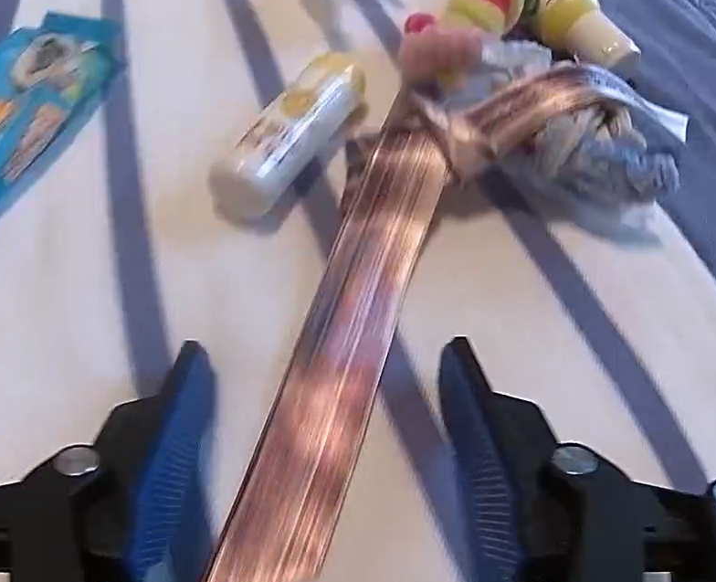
- Which has the larger distance to the camera, pixel (x=273, y=483) or pixel (x=439, y=121)?
Options: pixel (x=273, y=483) | pixel (x=439, y=121)
- pixel (x=439, y=121)
- How far does the camera sit from pixel (x=362, y=537)?
Options: 2.2 inches | 0.6 inches | 4.1 inches | 1.1 inches
- 4.1 inches
- What's the distance to pixel (x=312, y=493) from the camera position?
Options: 4.2 inches | 1.1 inches | 2.2 inches | 0.6 inches
- 4.2 inches
- Is it the case that pixel (x=142, y=487) is closer to the camera than pixel (x=24, y=396)?
Options: No | Yes
- Yes
- 3 inches — is pixel (x=170, y=296) closer than that to the camera?
Options: No | Yes
- No
- For the log: distance between pixel (x=24, y=396) and pixel (x=312, y=493)?
Options: 4.2 inches | 1.7 inches | 2.7 inches | 1.1 inches
- 2.7 inches
- Any idea how far pixel (x=142, y=487) is from pixel (x=273, y=483)?
Options: 1.5 inches | 0.8 inches
- 1.5 inches
